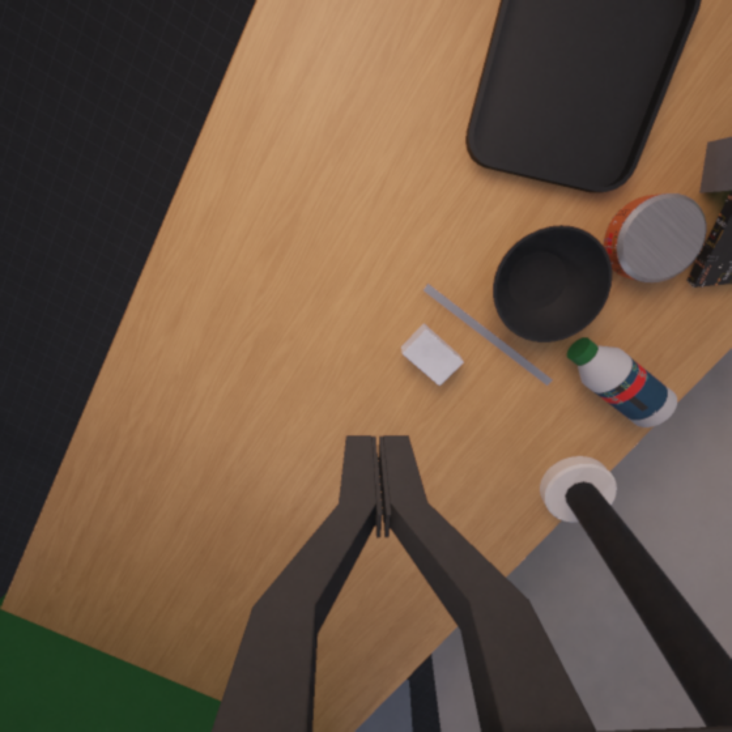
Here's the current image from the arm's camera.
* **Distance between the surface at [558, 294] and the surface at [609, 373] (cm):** 10.0
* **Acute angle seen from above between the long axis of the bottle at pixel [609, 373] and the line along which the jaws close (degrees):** 35
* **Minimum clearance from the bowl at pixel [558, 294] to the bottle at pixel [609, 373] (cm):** 2.3
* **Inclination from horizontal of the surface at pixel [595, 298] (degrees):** 72
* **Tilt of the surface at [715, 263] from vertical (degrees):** 66
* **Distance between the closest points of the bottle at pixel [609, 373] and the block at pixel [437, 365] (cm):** 11.5
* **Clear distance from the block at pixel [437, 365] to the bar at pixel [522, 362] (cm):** 2.9
